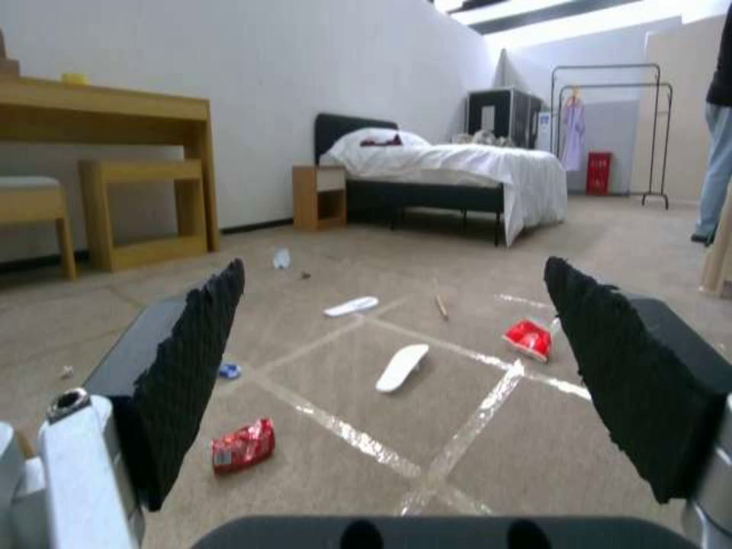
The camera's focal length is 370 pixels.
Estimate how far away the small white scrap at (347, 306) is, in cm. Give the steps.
Actual size ~ 25.0 cm
Opposite edges: (324, 313), (377, 299)
Size in the image = sqrt((377 - 324)**2 + (313 - 299)**2) = 55 px
Depth = focal length * actual size / size in the image = 370 * 25.0 / 55 = 168.2 cm
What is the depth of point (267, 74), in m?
3.306
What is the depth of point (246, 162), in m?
3.210
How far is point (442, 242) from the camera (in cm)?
282.1
